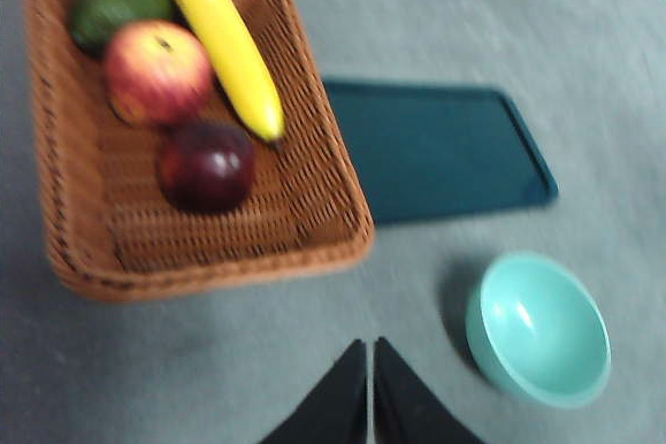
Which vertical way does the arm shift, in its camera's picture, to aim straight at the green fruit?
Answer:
up
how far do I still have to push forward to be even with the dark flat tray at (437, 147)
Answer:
41.9 cm
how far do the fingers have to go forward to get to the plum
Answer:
22.4 cm
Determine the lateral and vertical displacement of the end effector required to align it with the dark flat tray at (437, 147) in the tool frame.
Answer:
right 6.6 cm; down 3.7 cm
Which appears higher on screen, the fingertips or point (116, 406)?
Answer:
the fingertips
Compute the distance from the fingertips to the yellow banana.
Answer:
34.7 cm
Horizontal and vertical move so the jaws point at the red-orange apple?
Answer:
left 14.1 cm; up 4.7 cm
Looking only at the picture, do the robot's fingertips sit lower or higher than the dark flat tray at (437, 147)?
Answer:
lower
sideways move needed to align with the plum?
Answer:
left 10.6 cm
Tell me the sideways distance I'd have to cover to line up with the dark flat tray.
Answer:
right 6.6 cm
